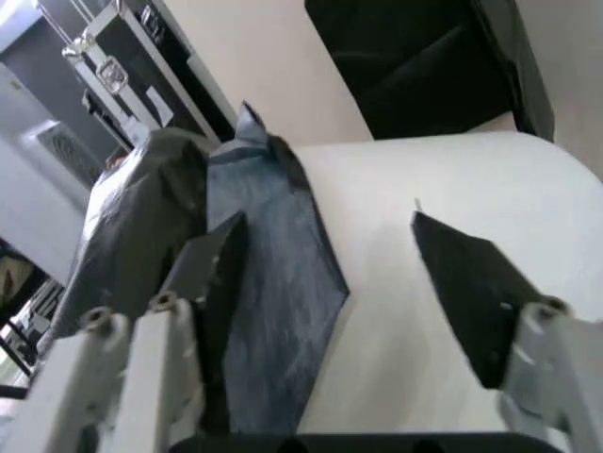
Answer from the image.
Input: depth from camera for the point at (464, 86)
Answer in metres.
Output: In this image, the depth of the point at (464, 86) is roughly 0.398 m.
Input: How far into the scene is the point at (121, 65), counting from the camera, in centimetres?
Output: The range from the camera to the point at (121, 65) is 106.5 cm.
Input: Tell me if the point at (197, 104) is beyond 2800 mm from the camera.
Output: no
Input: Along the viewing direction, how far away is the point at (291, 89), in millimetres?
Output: The depth of the point at (291, 89) is 642 mm.
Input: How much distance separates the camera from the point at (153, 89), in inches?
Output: The point at (153, 89) sits 44.7 in from the camera.
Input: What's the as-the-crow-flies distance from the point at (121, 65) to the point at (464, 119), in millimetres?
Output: Straight-line distance, the point at (121, 65) to the point at (464, 119): 1110 mm.
